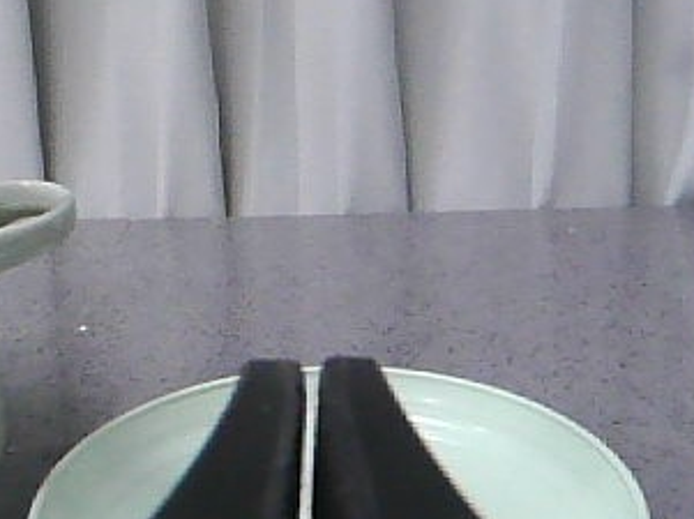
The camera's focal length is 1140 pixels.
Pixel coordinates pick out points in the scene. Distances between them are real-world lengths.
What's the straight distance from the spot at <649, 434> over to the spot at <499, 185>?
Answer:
341 mm.
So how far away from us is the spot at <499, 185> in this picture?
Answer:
796 mm.
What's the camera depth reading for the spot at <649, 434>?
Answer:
478 mm.
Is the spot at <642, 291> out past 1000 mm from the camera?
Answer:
No.
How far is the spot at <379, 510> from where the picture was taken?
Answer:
89 mm.
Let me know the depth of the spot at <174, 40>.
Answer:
743 mm.
